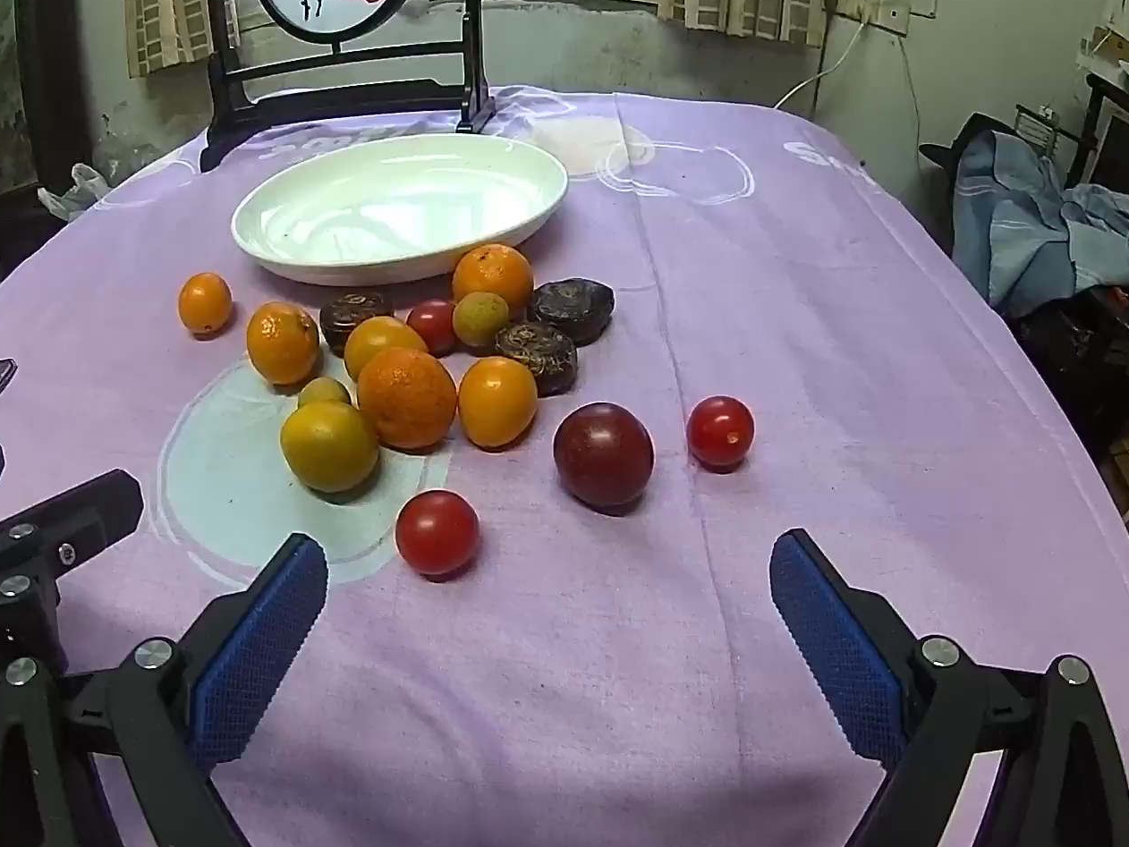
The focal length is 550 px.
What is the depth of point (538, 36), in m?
1.044
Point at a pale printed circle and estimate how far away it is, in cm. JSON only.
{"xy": [233, 496], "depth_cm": 21.1}
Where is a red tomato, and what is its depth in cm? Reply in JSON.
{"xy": [431, 318], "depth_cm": 27.6}
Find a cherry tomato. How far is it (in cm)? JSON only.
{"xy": [437, 529], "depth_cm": 18.1}
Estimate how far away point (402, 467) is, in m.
0.229
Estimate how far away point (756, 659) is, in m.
0.163
